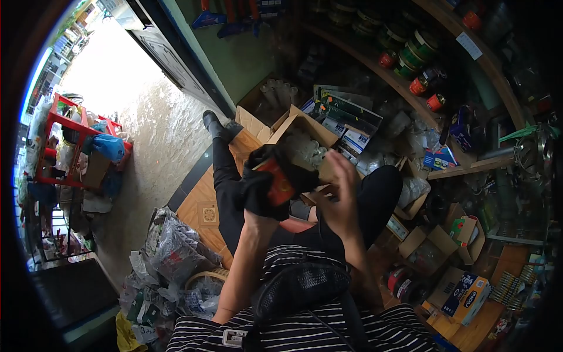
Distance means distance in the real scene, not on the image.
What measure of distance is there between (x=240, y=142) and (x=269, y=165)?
918 mm

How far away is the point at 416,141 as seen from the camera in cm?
80.4

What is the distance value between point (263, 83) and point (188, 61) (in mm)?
452

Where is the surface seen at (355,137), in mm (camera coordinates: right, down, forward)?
(278, -188, 728)

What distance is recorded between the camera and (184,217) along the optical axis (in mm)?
1007

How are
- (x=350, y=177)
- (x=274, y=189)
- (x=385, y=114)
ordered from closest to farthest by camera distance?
(x=274, y=189)
(x=350, y=177)
(x=385, y=114)

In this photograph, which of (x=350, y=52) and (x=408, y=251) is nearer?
(x=350, y=52)

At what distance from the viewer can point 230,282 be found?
310mm

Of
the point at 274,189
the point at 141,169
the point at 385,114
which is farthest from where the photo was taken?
the point at 141,169

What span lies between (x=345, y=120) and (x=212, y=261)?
3.383 feet

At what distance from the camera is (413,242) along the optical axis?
816 mm

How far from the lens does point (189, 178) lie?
3.379ft

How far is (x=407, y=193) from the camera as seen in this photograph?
2.871 ft

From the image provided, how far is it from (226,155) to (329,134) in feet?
1.738

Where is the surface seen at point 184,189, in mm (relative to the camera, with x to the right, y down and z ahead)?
(-693, 54, 1024)

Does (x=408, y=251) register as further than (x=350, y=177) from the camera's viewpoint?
Yes

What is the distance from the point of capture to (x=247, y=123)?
89.9 centimetres

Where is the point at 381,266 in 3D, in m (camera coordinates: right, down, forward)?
(0.614, 0.583, 1.025)

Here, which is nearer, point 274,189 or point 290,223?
point 274,189

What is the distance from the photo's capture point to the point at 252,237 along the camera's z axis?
0.304 m

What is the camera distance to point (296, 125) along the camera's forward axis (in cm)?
85.1

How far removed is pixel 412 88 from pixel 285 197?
0.623 m

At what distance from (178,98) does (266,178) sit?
1412mm
